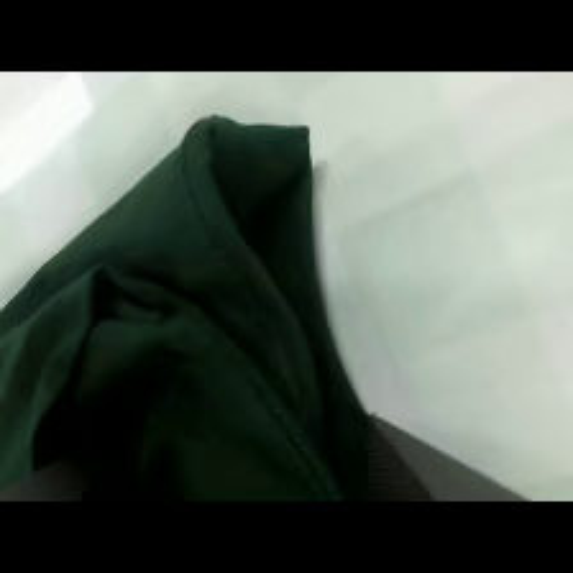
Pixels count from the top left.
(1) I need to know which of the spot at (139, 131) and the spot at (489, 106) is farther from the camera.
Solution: spot at (139, 131)
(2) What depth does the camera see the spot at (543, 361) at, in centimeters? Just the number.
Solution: 14.2
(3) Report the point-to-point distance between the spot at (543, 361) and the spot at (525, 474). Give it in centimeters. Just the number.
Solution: 2.9
